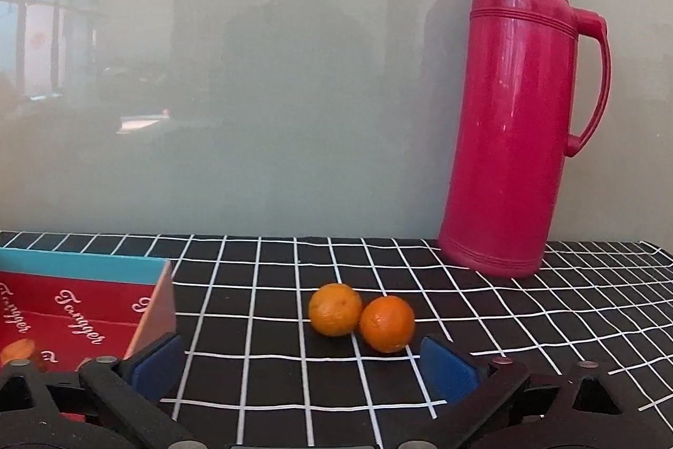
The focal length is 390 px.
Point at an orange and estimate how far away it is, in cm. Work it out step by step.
Pixel: (333, 305)
Endpoints: (308, 310), (361, 310)
Size in pixels = 361 - 308 = 53 px
Actual size: about 3.8 cm
Distance = focal length * actual size / size in pixels = 390 * 3.8 / 53 = 28.0 cm
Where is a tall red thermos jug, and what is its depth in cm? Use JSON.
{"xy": [514, 137], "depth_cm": 34.0}
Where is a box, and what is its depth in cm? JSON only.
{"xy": [83, 305], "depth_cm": 26.3}
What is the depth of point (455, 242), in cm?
41.4
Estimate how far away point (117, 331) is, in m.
0.262
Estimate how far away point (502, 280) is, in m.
0.374
